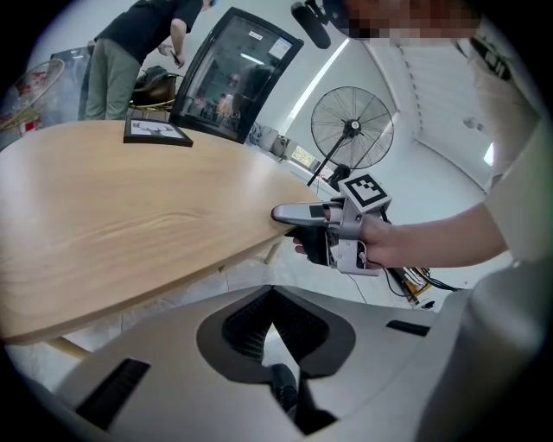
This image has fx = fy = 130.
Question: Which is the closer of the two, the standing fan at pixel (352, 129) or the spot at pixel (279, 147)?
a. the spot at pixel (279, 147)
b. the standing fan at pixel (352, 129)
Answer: b. the standing fan at pixel (352, 129)

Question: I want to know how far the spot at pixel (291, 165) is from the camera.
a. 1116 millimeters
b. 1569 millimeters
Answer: b. 1569 millimeters

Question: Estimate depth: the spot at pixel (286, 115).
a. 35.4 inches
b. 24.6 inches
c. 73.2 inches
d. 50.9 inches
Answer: d. 50.9 inches

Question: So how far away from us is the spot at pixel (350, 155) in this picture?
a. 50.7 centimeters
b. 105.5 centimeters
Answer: b. 105.5 centimeters

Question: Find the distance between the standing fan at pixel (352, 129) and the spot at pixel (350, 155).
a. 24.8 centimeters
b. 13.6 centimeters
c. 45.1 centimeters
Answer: a. 24.8 centimeters

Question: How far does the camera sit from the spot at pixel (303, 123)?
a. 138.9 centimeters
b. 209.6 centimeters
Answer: a. 138.9 centimeters

